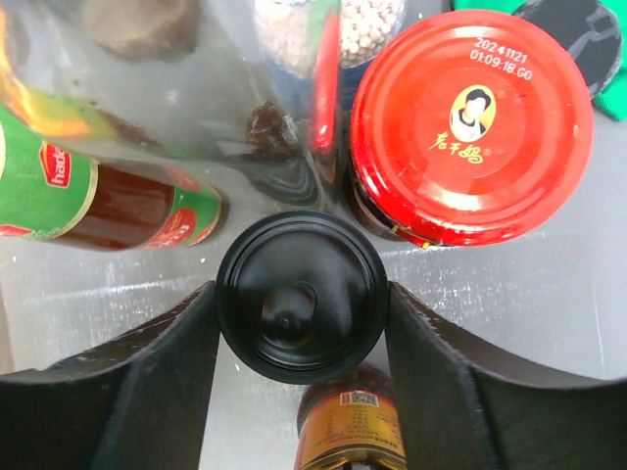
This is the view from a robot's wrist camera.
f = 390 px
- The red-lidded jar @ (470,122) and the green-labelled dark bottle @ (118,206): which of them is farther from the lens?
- The green-labelled dark bottle
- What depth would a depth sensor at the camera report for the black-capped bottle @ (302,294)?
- 11.9 centimetres
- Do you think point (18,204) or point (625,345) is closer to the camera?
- Point (18,204)
